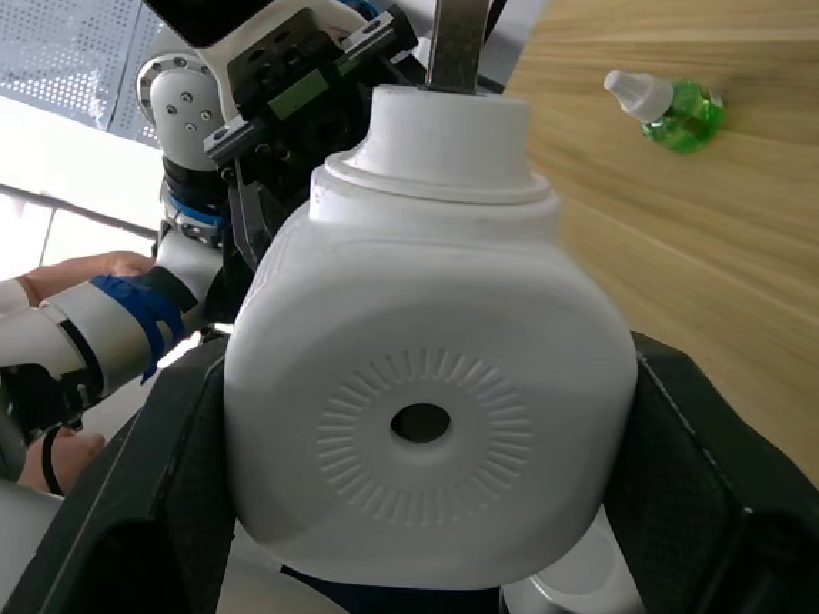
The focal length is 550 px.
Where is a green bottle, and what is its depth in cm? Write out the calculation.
Location: (681, 114)
Edge pixels: (607, 75), (715, 134)
Apparent size = sqrt((715 - 607)^2 + (134 - 75)^2) = 123 px
Physical size: about 8.2 cm
Depth = focal length * physical size / apparent size = 550 * 8.2 / 123 = 36.7 cm
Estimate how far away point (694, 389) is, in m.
0.073
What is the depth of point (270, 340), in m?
0.070
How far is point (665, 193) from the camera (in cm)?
39.3
